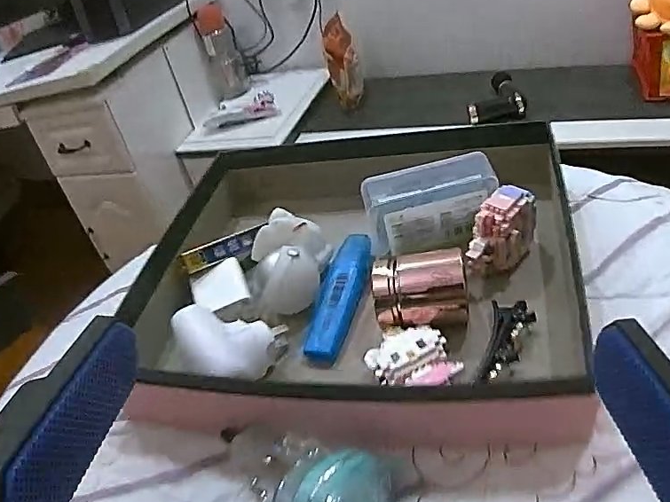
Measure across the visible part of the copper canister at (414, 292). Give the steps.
Physical size ~ 5.4 cm
Endpoints: (373, 298), (466, 286)
Apparent size = sqrt((466 - 373)**2 + (298 - 286)**2) = 94 px
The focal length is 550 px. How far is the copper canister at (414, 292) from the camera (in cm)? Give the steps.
Depth = focal length * physical size / apparent size = 550 * 5.4 / 94 = 31.6 cm
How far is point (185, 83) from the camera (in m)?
1.34
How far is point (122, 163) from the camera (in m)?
1.16
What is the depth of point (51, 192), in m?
2.19
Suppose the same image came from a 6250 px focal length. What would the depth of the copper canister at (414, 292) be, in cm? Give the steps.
Depth = focal length * physical size / apparent size = 6250 * 5.4 / 94 = 359.0 cm
